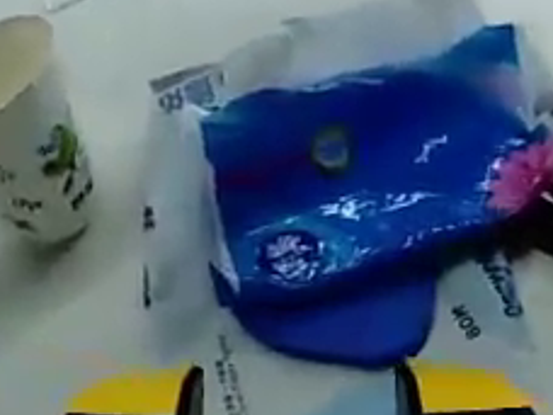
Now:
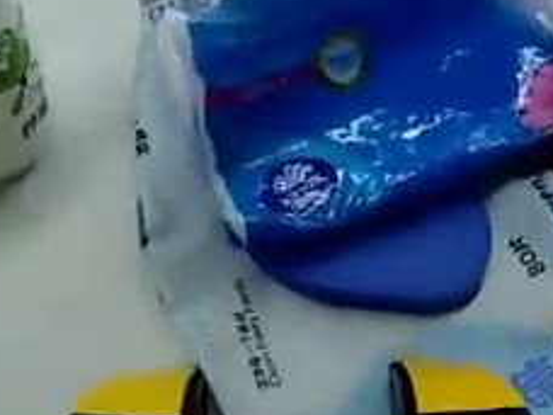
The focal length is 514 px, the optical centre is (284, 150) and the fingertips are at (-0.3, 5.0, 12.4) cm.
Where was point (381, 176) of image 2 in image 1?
[354, 249]
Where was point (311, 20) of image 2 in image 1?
[304, 117]
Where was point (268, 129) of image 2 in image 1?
[268, 204]
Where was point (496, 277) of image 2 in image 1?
[437, 339]
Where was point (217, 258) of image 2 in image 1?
[205, 316]
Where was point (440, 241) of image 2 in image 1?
[391, 308]
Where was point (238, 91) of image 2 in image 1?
[242, 173]
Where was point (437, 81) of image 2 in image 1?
[416, 165]
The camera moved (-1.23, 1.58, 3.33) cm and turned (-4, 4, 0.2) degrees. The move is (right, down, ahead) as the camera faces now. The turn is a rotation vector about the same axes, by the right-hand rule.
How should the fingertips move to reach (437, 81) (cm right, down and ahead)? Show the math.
In image 1: (416, 165)
Lens distortion: small
Without the rotation = (416, 165) rotated by (4, -4, -0.2) degrees = (378, 129)
Shift in x = 378 − 437 = -59 px
Pixels from centre = 378 − 284 = 94 px
Depth = (focal length × move right − pixels from centre × move ahead) / shift = (514 × (-1.23) − 94 × 3.33) / (-59) = (-632.22 − 313.02) / (-59) = -945.24 / (-59) = 16.0 cm
Right of the camera ≈ 5.0 cm
Down from the camera ≈ -2.2 cm
Offset = (right, down, depth) − fingertips = (5.0, -2.2, 16.0) − (-0.3, 5.0, 12.4) = (5.3, -7.2, 3.6) cm
Would the fingertips close on that exact spot? no
